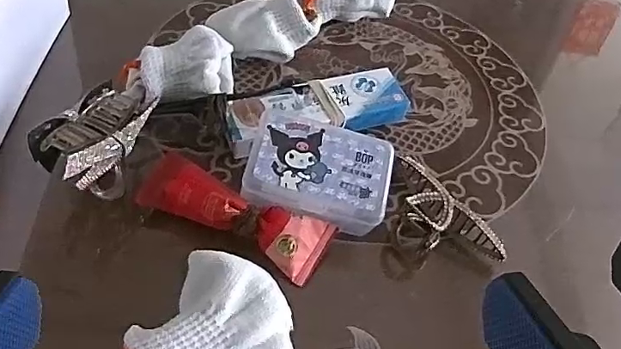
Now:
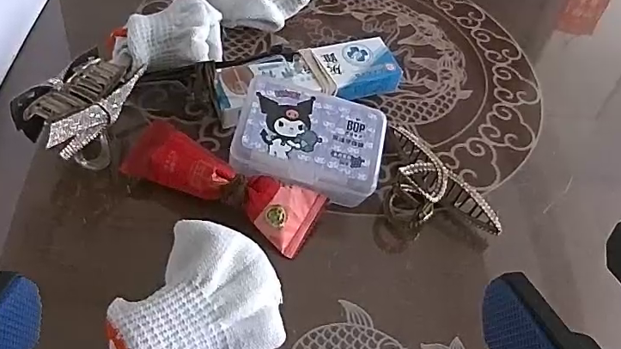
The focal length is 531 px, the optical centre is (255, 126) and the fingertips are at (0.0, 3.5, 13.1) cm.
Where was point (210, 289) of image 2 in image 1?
[223, 318]
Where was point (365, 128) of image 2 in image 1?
[373, 159]
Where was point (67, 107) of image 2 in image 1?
[83, 140]
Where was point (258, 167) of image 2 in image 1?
[269, 198]
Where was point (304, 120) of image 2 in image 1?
[314, 152]
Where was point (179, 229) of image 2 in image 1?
[192, 259]
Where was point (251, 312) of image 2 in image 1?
[262, 339]
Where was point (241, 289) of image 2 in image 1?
[253, 317]
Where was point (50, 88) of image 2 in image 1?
[65, 120]
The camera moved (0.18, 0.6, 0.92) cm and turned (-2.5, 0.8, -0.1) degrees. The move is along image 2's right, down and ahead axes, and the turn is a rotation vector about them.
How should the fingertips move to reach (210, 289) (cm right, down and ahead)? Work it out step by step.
Same point in image 1: (223, 318)
Lens distortion: small
Corrected for the turn = (223, 318) rotated by (2.5, -0.8, 0.1) degrees = (216, 292)
Disparity in x = 216 - 210 = 6 px, too small to triangulate
Depth: about 25.3 cm
Right of the camera: about -2.2 cm
Down from the camera: about 8.0 cm
Offset = (right, down, depth) - fingertips = (-2.2, 8.0, 25.3) - (0.0, 3.5, 13.1) = (-2.2, 4.5, 12.2) cm
Would the fingertips close on that exact spot? no
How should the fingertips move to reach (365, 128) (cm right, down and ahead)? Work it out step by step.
Same point in image 1: (373, 159)
Lens distortion: small
Corrected for the turn = (373, 159) rotated by (2.5, -0.8, 0.1) degrees = (365, 136)
Disparity in y = 136 - 128 = 8 px, too small to triangulate
Depth: about 33.0 cm
Right of the camera = (x - centre x) * depth / focal length = (365 - 255) * 33.0 / 531 = 6.8 cm
Down from the camera = (y - centre y) * depth / focal length = (128 - 126) * 33.0 / 531 = 0.1 cm
Offset = (right, down, depth) - fingertips = (6.8, 0.1, 33.0) - (0.0, 3.5, 13.1) = (6.8, -3.4, 19.9) cm
Would the fingertips close on that exact spot? no
